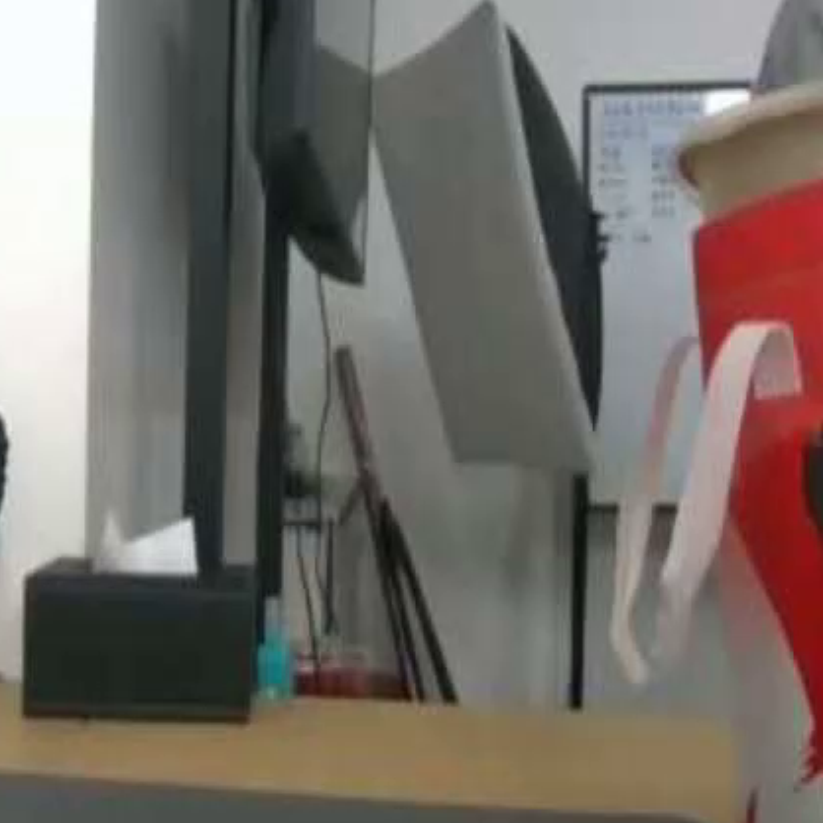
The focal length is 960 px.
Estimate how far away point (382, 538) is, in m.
2.964
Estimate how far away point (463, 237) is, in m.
1.978
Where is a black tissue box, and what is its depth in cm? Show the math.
Position in the image: (121, 646)
Edge pixels: (24, 636), (255, 644)
Size in the image = √((255 − 24)² + (644 − 636)²) = 231 px
True size ≈ 20.2 cm
Distance = focal length × true size / size in the image = 960 × 20.2 / 231 = 83.9 cm
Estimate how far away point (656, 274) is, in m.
2.773
